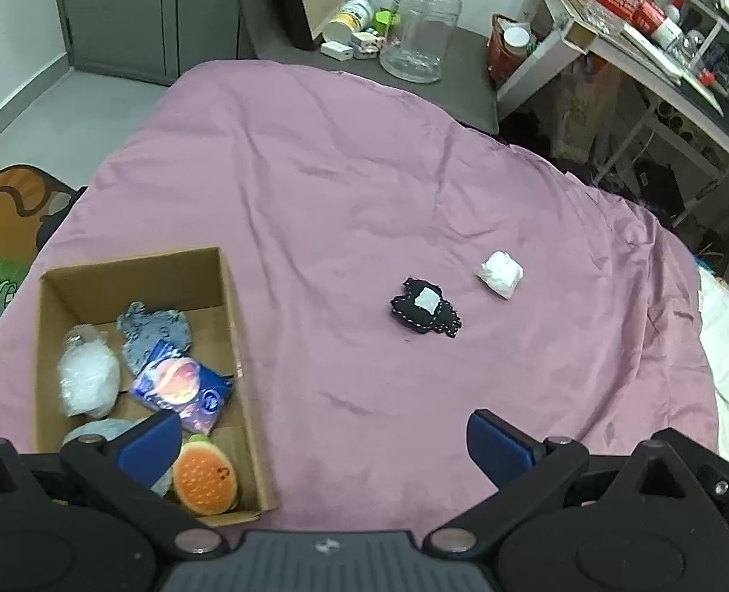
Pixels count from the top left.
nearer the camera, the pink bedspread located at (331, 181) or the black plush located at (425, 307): black plush
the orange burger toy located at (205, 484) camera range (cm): 28
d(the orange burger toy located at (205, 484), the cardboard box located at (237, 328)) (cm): 12
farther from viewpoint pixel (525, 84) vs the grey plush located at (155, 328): pixel (525, 84)
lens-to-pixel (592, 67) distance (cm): 75
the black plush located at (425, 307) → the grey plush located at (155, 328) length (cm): 25
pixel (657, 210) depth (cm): 94
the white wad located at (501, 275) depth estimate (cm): 45
